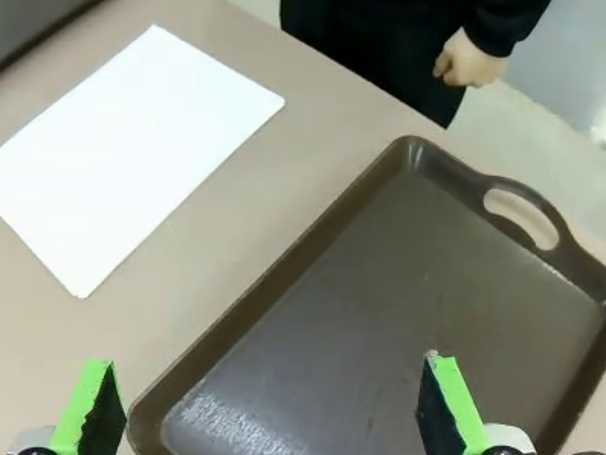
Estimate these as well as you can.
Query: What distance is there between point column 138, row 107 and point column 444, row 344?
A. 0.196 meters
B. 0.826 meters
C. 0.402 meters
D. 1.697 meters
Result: C.
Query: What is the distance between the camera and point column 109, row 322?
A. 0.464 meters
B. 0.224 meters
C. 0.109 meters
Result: A.
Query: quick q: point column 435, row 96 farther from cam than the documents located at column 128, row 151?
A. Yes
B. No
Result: A.
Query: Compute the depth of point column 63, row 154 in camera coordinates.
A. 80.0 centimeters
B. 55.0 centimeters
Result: B.
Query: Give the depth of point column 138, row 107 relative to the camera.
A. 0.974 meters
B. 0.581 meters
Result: B.
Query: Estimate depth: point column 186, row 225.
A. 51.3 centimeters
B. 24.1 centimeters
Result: A.
